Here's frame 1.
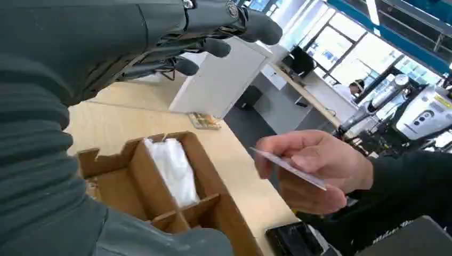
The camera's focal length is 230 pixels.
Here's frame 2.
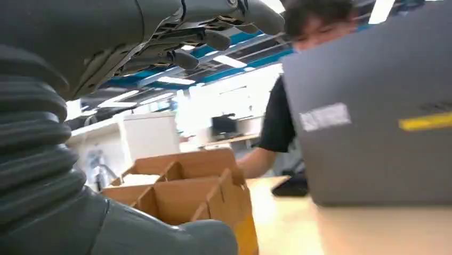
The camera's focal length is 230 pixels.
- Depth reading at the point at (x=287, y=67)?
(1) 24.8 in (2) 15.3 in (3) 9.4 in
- 2
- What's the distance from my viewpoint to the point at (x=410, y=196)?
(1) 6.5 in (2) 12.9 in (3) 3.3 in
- 2
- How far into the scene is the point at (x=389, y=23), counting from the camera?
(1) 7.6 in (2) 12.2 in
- 2
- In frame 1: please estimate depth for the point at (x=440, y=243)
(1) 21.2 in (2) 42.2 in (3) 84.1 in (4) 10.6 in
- 4
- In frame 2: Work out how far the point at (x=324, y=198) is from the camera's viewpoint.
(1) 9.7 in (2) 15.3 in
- 2
